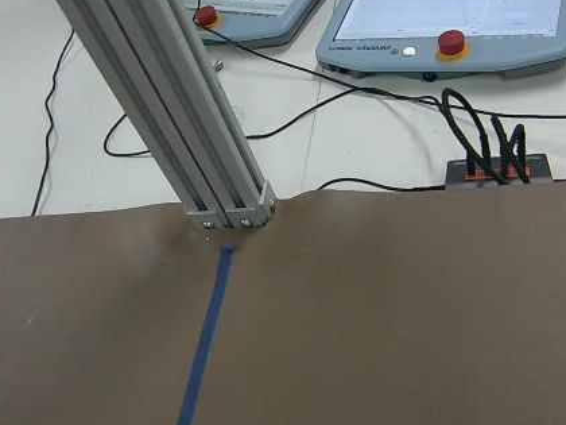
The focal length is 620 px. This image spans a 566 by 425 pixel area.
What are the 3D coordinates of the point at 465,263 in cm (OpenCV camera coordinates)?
(13.0, 3.6, 43.9)

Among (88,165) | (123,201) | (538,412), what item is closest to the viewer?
(538,412)

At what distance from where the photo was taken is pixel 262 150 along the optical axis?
0.724 m

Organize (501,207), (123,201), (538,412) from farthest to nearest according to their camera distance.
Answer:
(123,201) > (501,207) > (538,412)

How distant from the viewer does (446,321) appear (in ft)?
1.379

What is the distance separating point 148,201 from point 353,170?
24.5 centimetres

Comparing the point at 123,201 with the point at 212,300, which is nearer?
the point at 212,300

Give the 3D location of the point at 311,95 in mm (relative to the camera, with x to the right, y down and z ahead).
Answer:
(35, -143, 750)

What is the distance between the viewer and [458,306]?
1.388 ft

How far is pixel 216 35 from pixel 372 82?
0.238 metres

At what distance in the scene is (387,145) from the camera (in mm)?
666

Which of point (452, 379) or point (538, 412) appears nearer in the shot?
point (538, 412)

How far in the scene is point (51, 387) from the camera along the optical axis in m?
0.494

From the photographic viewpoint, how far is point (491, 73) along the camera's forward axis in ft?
2.208

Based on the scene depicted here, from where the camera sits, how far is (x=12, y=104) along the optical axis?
94.2 cm

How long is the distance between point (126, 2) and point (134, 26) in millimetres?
17

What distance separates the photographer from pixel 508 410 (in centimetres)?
37.6

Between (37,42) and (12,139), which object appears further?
(37,42)

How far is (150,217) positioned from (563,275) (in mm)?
343

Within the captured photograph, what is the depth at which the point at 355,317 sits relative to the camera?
444 mm

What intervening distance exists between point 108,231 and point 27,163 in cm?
34.5

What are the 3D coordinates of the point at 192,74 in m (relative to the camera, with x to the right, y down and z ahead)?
(-0.059, -0.089, 0.401)

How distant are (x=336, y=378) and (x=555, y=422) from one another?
0.452ft
